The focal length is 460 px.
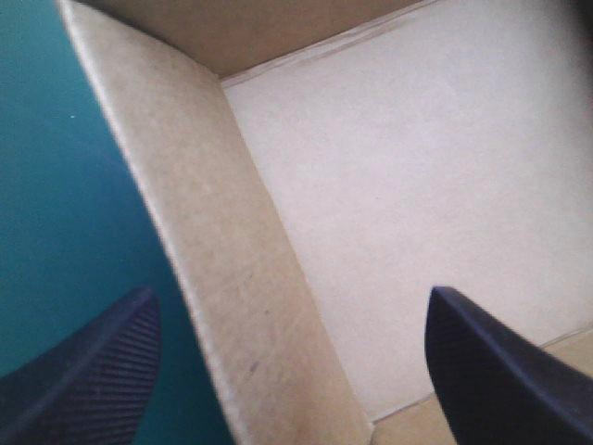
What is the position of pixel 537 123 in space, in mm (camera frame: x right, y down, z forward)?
(120, -37, 228)

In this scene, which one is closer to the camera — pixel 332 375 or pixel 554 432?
pixel 554 432

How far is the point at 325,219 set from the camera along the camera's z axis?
8.69 inches

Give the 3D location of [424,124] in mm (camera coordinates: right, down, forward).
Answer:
(65, -37, 225)

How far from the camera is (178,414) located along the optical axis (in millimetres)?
214

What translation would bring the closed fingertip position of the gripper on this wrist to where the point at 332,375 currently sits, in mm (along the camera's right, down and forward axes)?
(15, 43, 76)

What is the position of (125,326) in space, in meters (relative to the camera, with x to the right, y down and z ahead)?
(-0.035, 0.027, 0.096)

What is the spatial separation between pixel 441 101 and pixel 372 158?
0.146 ft

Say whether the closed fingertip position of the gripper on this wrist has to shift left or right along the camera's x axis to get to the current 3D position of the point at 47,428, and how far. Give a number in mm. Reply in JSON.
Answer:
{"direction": "left", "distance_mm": 37}

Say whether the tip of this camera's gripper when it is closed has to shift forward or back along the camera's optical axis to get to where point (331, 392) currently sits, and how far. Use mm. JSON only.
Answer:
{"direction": "forward", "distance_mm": 64}

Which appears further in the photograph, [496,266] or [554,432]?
[496,266]

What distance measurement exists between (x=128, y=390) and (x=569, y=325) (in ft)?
0.69

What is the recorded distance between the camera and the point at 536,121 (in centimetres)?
22.8

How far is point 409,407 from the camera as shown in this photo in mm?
218

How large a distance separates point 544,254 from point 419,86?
101 mm

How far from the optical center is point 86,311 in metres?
0.21

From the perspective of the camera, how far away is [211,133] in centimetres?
17.7

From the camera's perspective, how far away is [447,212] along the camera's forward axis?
0.22 m

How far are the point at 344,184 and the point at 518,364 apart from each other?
5.76 inches

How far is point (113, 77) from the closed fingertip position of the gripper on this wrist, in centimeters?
8.0

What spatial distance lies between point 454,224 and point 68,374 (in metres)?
0.19

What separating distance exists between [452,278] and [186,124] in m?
0.14

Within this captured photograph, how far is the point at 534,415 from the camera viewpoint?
0.07m

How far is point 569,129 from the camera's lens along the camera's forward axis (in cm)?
22.8
